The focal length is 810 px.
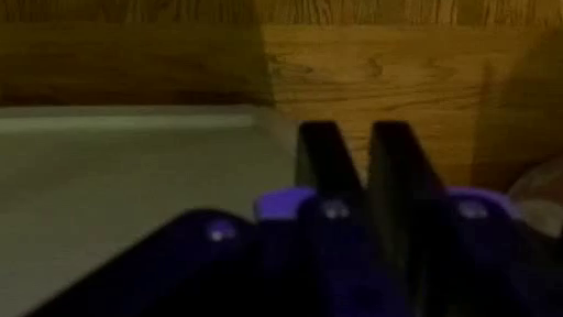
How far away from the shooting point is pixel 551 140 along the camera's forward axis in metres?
1.56

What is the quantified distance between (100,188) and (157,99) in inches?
16.92

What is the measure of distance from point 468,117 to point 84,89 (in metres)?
0.69

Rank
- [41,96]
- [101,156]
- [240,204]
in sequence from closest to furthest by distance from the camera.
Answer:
[240,204] < [101,156] < [41,96]

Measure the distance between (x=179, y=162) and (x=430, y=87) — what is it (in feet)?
1.96

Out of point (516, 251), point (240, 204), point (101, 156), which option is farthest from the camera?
point (101, 156)

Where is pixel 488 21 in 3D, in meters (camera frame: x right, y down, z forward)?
(0.364, -0.244, 1.454)

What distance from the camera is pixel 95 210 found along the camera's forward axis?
2.725 ft

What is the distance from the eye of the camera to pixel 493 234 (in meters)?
0.13

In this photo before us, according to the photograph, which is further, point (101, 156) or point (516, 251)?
point (101, 156)

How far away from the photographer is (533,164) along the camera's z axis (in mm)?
1556

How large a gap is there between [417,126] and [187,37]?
0.45 m

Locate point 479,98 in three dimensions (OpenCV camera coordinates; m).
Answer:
(0.355, -0.110, 1.488)

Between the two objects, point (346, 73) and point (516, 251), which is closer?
point (516, 251)

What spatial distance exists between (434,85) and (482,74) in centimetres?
9.2

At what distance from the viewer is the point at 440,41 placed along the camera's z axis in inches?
56.58

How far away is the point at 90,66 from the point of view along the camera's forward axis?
4.157ft

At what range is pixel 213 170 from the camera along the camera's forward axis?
1.00 meters

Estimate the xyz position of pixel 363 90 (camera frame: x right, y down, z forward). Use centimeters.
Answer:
(14.1, -11.9, 141.8)

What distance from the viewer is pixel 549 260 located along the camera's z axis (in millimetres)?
115

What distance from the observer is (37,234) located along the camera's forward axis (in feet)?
2.49

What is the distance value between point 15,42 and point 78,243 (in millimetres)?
592
